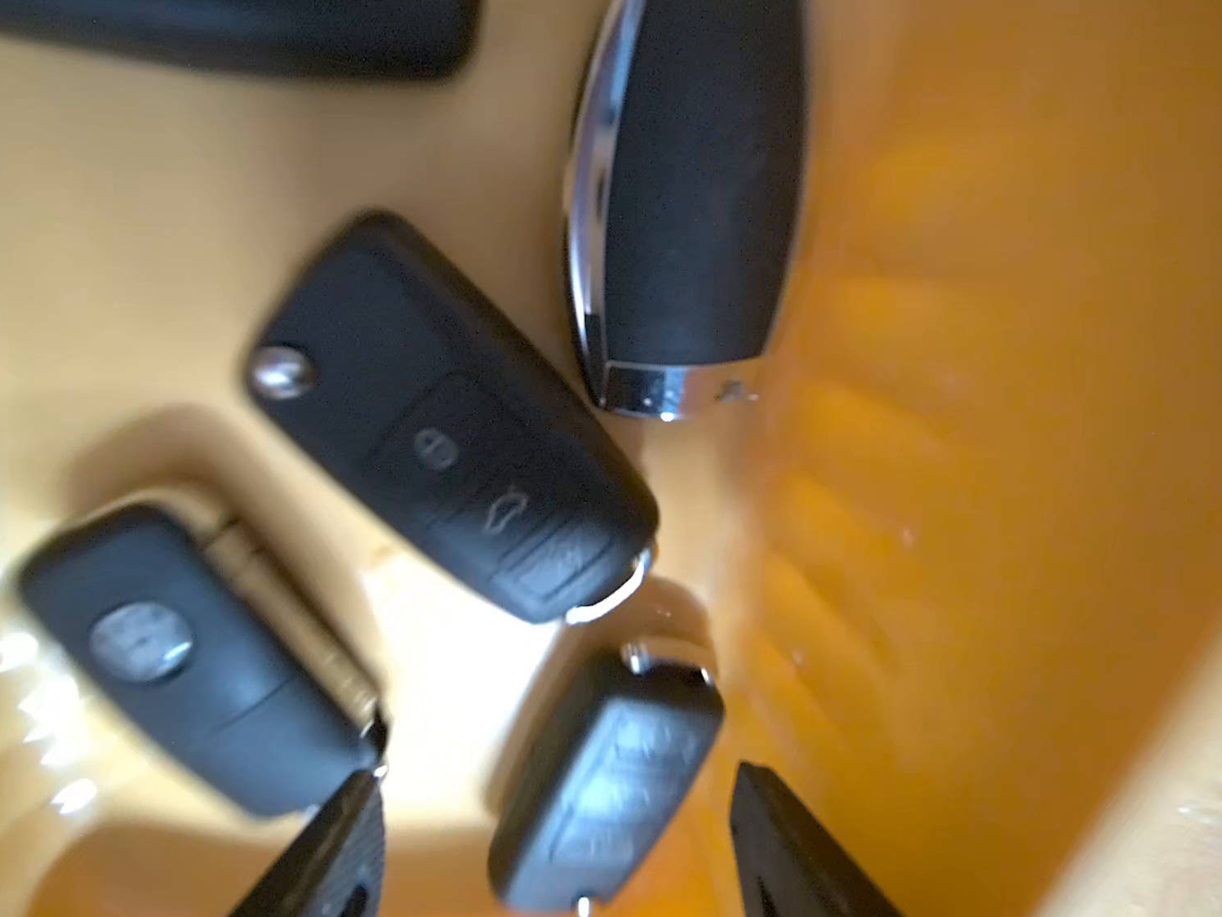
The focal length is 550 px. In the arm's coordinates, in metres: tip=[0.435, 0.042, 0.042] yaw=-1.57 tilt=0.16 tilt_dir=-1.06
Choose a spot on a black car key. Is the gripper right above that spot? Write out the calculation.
Black car key: pixel (604, 785)
Spot straight below the gripper: (531, 674)
Offset right in the picture ≈ 0.014 m
Offset up in the picture ≈ -0.020 m
Picture right, in the arm's axes = (cos(yaw), sin(yaw)) = (cos(-1.57), sin(-1.57)) = (0.001, -1.000)
Picture up, in the arm's axes = (-sin(yaw), cos(yaw)) = (1.000, 0.001)
Move = offset right × picture right + offset up × picture up = 0.014 × (0.001, -1.000) + (-0.020) × (1.000, 0.001) = (-0.020, -0.014) m
Goal = tip + move = (0.435, 0.042) + (-0.020, -0.014) = (0.415, 0.028) m
Length of the move = √((-0.020)² + (-0.014)²) = 0.024 m
Lined up (within 0.02 m)? 0.024 ≥ 0.02, so no
